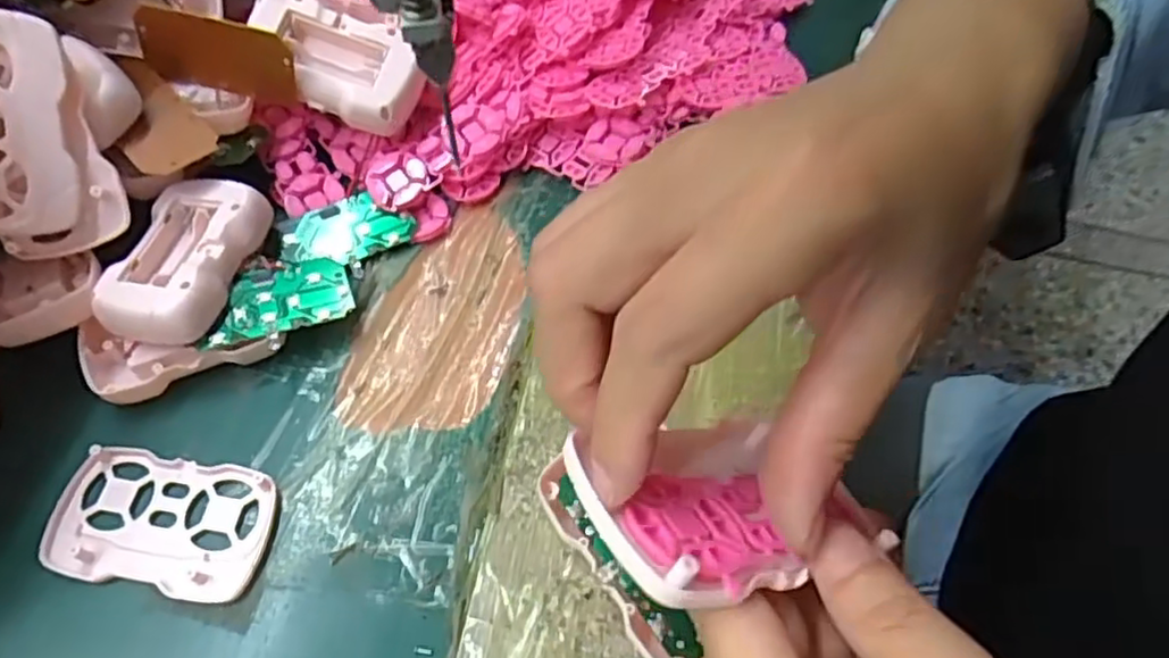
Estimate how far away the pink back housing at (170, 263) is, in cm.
33.8
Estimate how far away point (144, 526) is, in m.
0.30
